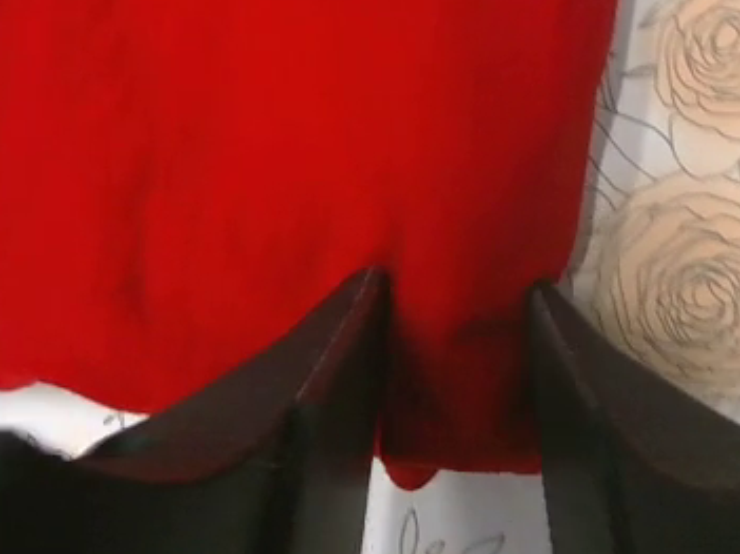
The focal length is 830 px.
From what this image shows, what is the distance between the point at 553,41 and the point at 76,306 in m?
0.107

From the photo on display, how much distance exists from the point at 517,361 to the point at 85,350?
0.283 ft

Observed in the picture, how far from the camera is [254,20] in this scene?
0.159m

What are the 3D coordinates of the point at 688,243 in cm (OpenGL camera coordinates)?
(5.6, 0.6, -14.0)

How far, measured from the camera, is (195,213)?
166 mm

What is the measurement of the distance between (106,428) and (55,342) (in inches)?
1.05

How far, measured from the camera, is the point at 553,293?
12.9cm

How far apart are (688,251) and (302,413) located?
84 millimetres

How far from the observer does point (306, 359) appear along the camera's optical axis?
0.103 metres

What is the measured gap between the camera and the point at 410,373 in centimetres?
14.8

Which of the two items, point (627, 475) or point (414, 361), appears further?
point (414, 361)

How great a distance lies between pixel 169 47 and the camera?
0.167m

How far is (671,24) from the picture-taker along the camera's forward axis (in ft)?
0.450

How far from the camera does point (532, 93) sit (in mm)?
136

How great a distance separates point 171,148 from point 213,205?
15mm

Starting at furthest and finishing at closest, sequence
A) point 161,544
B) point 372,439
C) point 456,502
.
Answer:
1. point 456,502
2. point 372,439
3. point 161,544

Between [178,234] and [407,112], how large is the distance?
0.175 ft

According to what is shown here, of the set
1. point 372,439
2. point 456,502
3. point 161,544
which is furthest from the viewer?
point 456,502

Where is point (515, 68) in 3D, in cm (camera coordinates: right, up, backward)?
(2.5, 3.5, -13.6)

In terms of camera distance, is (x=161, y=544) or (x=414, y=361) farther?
(x=414, y=361)

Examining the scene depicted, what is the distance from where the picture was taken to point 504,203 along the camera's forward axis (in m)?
0.140

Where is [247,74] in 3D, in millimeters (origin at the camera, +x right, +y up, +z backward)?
(-24, 39, -161)

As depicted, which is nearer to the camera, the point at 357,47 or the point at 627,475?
the point at 627,475
